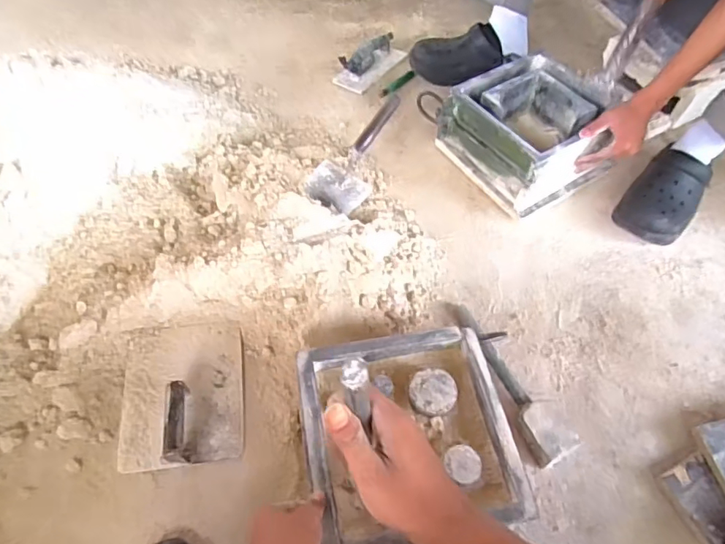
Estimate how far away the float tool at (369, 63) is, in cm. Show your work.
Edge pixels: (333, 84), (392, 34)
Real span parallel to the image plane ~ 17.6 cm
Span in pixels = sqrt((392 - 333)**2 + (84 - 34)**2) = 77 px
Focal length ~ 520 px
Distance = focal length * real span / span in pixels = 520 * 17.6 / 77 = 118.9 cm
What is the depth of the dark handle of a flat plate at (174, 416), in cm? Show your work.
Edge pixels: (176, 380), (174, 463)
Real span parallel to the image plane ~ 11.2 cm
Span in pixels = sqrt((176 - 174)**2 + (463 - 380)**2) = 83 px
Distance = focal length * real span / span in pixels = 520 * 11.2 / 83 = 70.2 cm
